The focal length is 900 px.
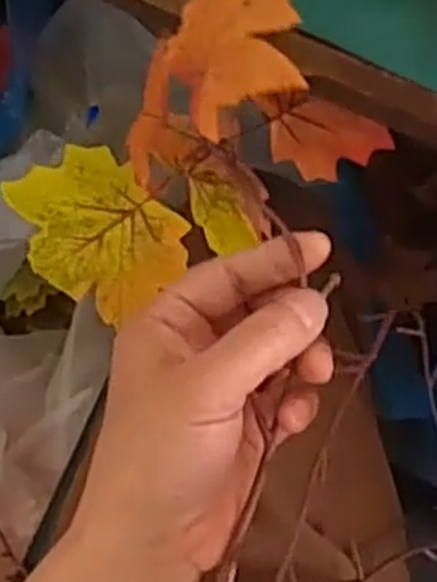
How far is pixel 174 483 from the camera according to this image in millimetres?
315

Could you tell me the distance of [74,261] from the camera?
1.407 feet

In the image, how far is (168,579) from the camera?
12.53 inches

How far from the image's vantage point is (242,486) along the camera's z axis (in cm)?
33.7

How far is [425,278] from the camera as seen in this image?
2.706 feet

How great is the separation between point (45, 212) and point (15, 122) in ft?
1.458

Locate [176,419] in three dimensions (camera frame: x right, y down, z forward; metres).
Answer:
(-0.015, 0.044, 0.318)

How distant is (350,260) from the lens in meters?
0.830

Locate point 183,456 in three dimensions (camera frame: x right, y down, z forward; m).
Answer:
(-0.012, 0.056, 0.316)

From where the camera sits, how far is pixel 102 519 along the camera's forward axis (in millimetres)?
315

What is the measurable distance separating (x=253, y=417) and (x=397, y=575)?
0.246m

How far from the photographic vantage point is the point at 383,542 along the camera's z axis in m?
0.525

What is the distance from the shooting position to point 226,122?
1.650 ft

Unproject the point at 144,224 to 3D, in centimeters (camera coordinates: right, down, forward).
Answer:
(-3.7, -3.4, 44.5)
